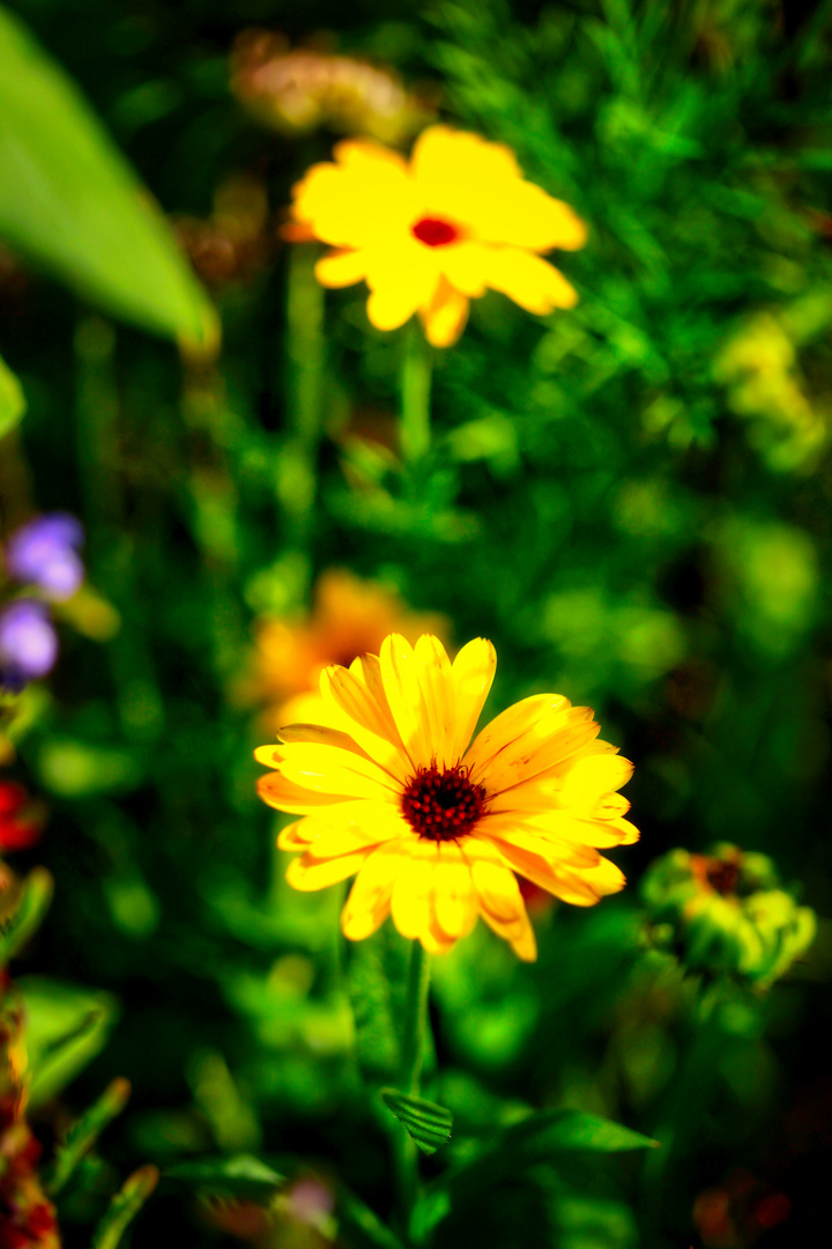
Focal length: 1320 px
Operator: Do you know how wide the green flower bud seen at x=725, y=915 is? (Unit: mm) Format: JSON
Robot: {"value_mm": 28}
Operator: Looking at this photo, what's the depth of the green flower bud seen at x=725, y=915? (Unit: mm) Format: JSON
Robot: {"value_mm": 203}
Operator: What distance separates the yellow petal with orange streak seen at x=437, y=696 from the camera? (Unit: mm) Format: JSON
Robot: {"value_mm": 182}
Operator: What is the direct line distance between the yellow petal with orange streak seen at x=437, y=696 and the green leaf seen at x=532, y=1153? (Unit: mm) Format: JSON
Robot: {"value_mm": 69}
